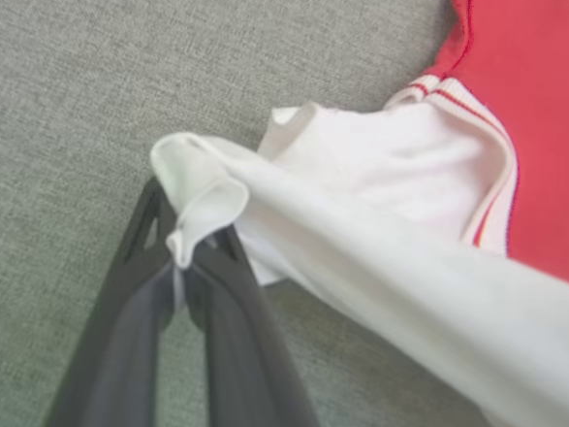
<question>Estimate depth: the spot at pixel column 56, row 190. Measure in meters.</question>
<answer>0.115 meters</answer>
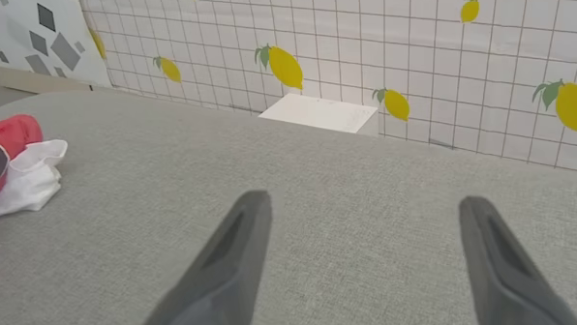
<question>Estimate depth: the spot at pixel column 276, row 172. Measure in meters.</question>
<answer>0.394 meters</answer>
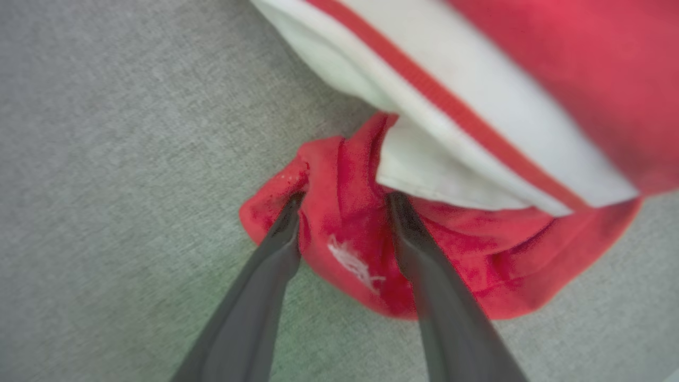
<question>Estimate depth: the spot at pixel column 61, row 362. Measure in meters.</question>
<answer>0.083 meters</answer>
